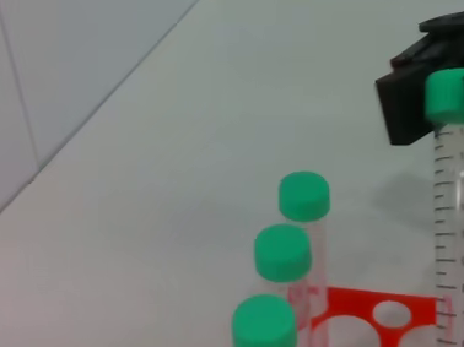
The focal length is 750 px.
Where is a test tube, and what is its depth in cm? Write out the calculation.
Location: (263, 319)
Edges: (232, 335), (296, 335)
Span in the image = 296 - 232 = 64 px
True span ~ 2.0 cm
Depth = focal length * true span / span in the image = 750 * 2.0 / 64 = 23.4 cm
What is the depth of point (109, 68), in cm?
59.7
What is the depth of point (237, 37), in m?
0.694
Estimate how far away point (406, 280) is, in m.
0.411
